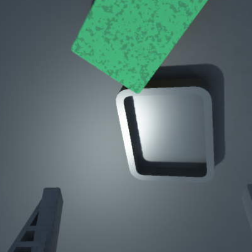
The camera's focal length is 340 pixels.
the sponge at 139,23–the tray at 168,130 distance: 116 millimeters
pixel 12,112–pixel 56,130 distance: 51 millimeters
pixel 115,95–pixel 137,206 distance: 142 millimeters
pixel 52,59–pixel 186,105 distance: 129 millimeters
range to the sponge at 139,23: 240 millimeters
